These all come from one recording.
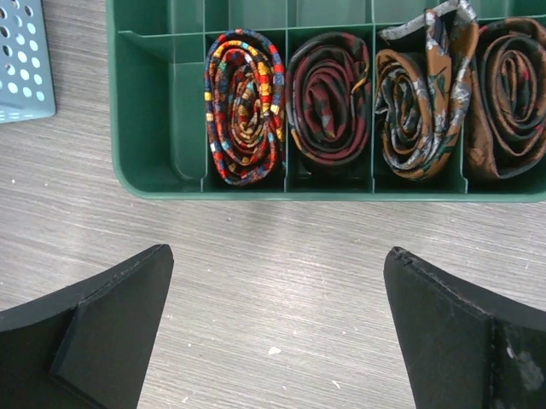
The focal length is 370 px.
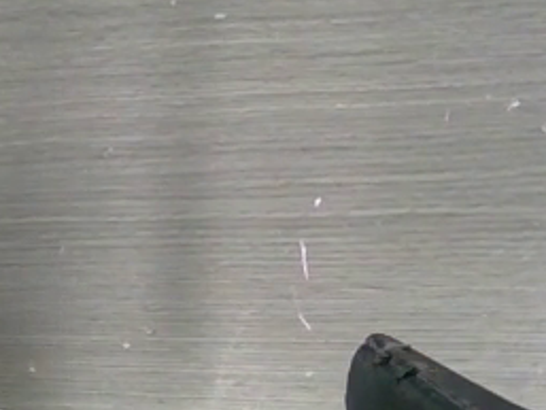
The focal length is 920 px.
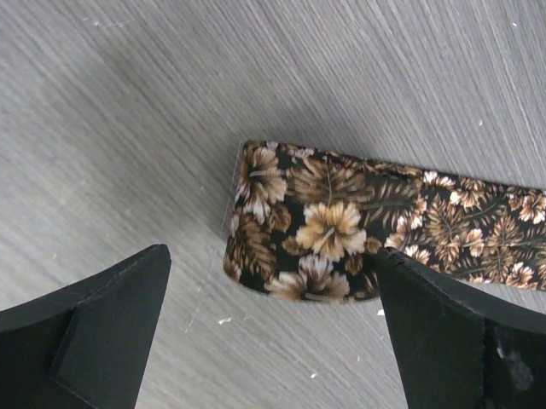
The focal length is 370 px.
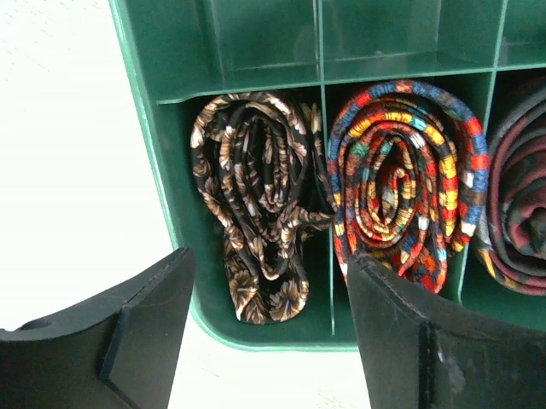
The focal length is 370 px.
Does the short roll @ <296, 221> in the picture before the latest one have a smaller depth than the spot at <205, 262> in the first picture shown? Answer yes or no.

yes

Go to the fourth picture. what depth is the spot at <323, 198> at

0.153 m

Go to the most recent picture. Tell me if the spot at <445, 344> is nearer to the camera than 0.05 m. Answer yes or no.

no

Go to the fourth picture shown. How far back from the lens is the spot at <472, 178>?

0.131 m

